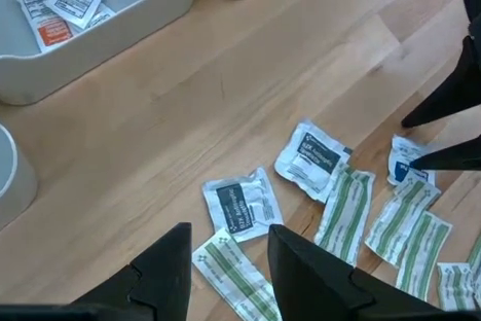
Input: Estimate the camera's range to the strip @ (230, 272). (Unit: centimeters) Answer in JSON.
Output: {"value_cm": 24.8}
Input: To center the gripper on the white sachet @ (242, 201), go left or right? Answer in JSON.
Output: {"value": "right"}
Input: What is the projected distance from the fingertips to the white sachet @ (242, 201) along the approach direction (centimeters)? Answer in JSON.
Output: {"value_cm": 14.2}
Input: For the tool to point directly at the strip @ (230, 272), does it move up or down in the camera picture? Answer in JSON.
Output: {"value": "down"}
